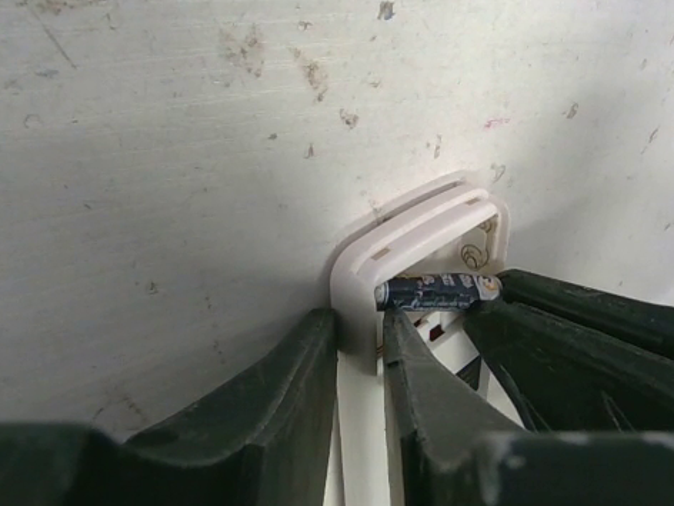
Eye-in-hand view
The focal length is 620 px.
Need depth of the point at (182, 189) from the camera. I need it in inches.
The point at (182, 189) sits about 4.3 inches away.
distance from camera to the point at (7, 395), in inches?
Depth: 4.1 inches.
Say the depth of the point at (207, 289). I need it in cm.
The depth is 12.3 centimeters.
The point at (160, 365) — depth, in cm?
Close to 12.5 centimeters.
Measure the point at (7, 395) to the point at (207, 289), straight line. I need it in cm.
I'd say 3.8 centimeters.
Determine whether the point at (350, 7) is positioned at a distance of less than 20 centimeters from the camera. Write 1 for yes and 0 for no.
1
